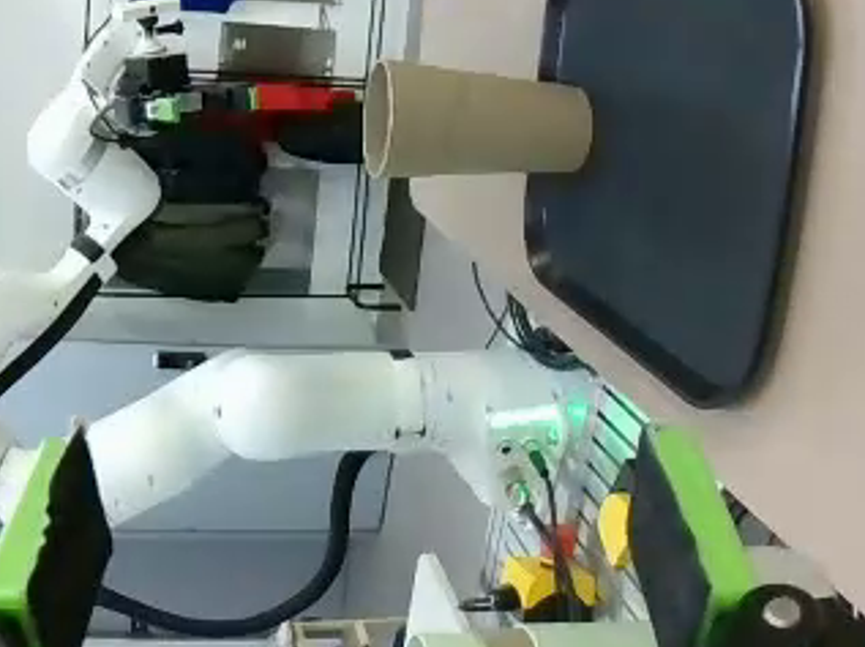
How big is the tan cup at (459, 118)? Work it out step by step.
True size ≈ 17.0 cm
Edges: (364, 118), (590, 118)
Size in the image = 590 - 364 = 226 px
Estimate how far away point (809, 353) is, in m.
0.453
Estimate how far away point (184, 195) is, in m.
4.113
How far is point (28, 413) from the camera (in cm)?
411.6
